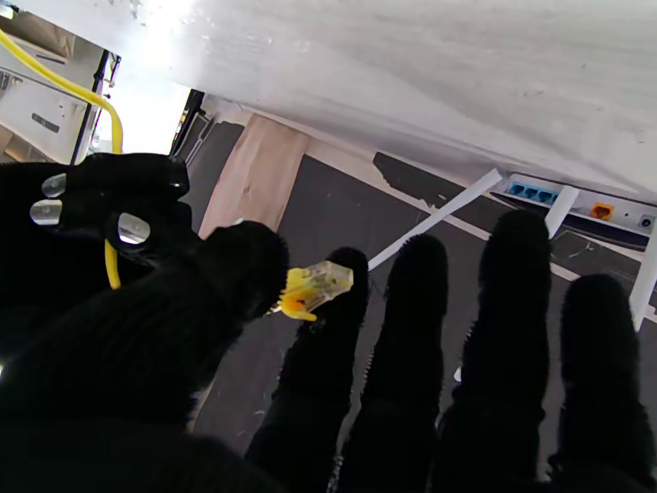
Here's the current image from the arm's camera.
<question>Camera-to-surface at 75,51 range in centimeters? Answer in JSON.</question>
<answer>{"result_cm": 184.8}</answer>
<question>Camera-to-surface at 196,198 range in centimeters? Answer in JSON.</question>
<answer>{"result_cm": 105.8}</answer>
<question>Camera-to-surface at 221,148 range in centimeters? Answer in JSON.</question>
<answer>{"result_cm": 103.8}</answer>
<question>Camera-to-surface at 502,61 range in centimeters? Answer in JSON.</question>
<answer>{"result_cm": 18.2}</answer>
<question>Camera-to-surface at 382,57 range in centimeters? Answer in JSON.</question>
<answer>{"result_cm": 24.2}</answer>
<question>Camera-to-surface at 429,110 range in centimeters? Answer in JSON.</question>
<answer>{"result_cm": 31.1}</answer>
